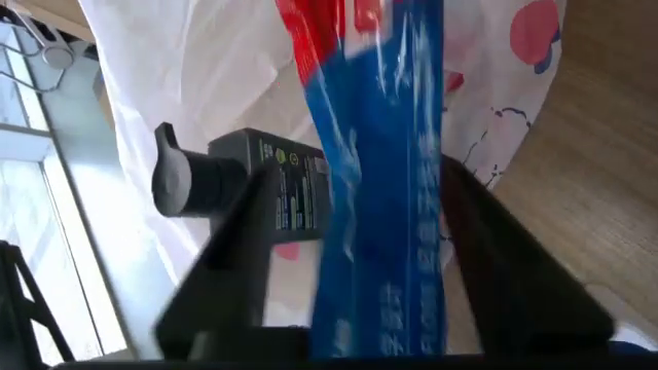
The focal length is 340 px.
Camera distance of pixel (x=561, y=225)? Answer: 17.8 cm
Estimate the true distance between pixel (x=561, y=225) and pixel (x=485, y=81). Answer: 8.6 cm
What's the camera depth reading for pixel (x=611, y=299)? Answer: 16.0 cm
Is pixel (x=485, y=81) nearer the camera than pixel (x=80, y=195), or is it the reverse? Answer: Pixel (x=485, y=81)
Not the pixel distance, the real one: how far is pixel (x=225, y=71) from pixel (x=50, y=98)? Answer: 269.5 cm
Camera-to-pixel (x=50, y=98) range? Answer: 224.2 cm
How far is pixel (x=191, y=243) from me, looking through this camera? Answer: 19.7 cm
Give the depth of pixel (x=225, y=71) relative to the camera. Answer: 26.3 cm
